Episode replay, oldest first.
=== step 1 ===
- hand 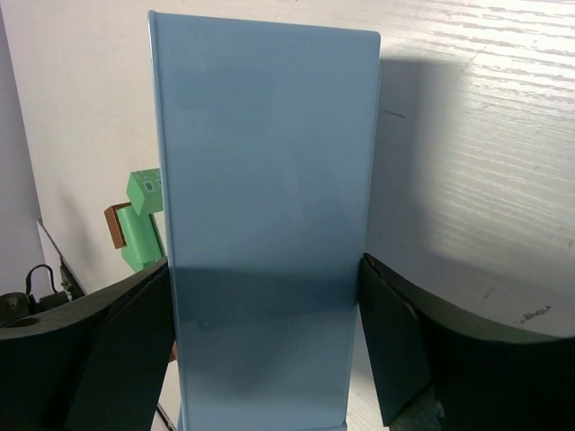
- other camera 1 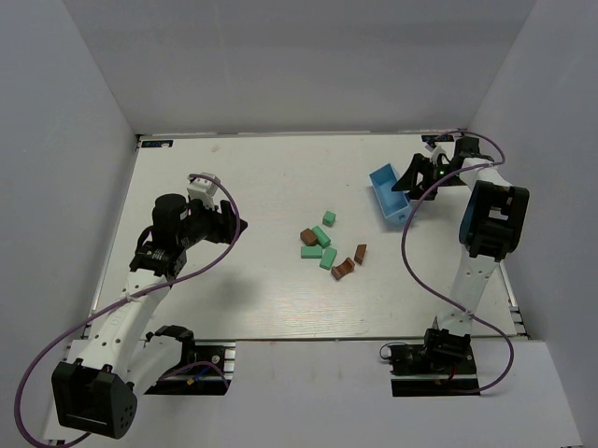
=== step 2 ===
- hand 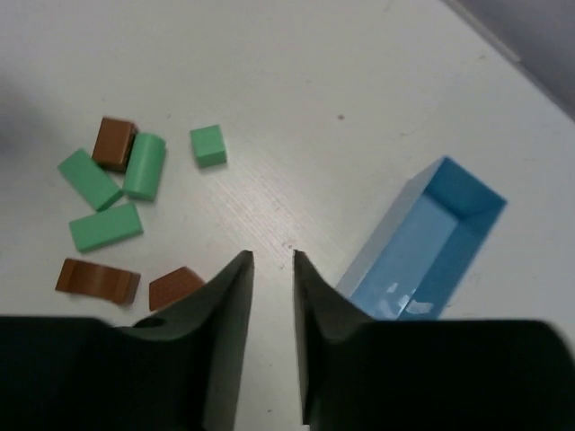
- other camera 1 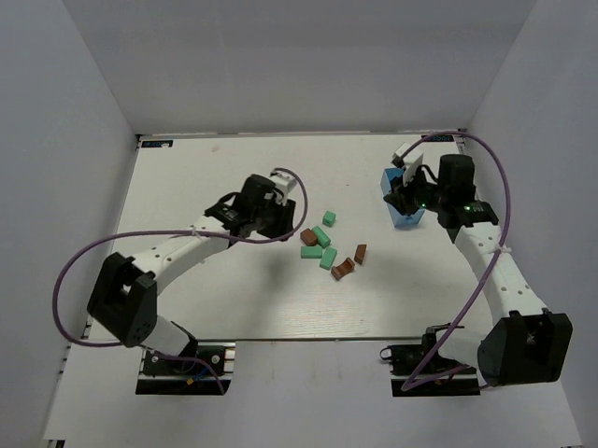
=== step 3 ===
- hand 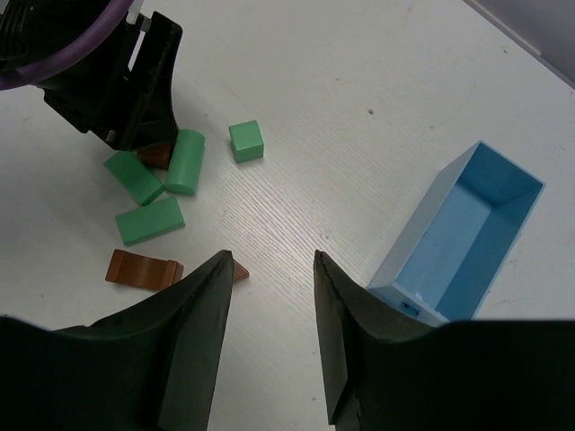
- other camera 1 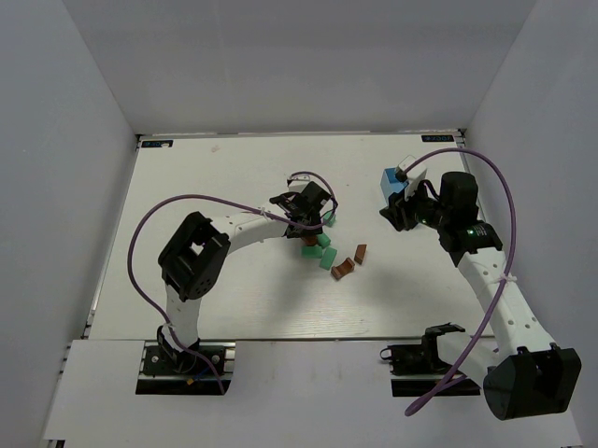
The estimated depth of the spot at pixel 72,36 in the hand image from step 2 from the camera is 0.378 m.
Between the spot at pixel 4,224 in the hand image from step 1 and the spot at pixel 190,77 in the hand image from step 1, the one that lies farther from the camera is the spot at pixel 4,224 in the hand image from step 1.
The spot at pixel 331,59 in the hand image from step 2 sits 0.410 m from the camera.
